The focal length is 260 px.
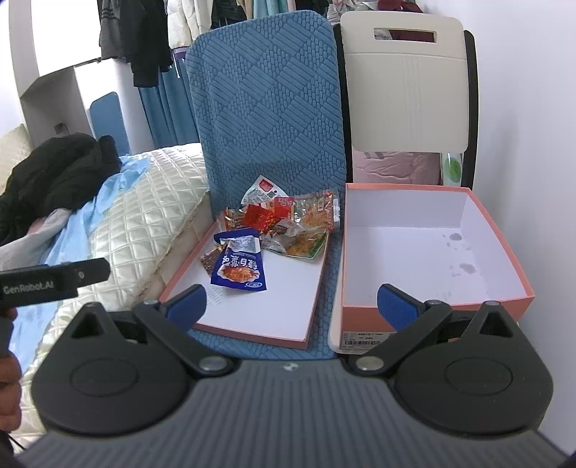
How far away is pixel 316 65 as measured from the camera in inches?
18.11

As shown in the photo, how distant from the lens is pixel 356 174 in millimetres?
1211

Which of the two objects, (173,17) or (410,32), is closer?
(410,32)

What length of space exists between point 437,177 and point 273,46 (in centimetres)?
96.9

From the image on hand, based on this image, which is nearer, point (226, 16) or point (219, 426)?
point (219, 426)

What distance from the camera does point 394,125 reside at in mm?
539

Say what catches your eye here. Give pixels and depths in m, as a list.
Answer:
- snack packets (284, 223): 0.621 m
- deep orange box (432, 252): 0.535 m
- cream quilted bed (140, 216): 0.531 m
- shallow orange-rimmed white lid (274, 317): 0.464 m

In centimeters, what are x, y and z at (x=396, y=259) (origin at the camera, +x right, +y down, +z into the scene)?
(21.6, 5.8, 53.6)

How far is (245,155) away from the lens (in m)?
0.607

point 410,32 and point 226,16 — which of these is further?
point 226,16

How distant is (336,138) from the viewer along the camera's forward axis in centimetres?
53.5

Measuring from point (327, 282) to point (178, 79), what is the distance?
2118 mm

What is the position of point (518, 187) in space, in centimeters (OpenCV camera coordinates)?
(62.2, -12.3, 54.0)

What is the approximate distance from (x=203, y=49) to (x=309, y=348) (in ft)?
2.126

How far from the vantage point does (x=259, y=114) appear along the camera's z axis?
1.784 feet

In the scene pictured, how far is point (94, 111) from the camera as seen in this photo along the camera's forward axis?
4.291 feet

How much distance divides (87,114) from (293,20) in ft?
5.779

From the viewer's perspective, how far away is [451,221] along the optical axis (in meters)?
0.580
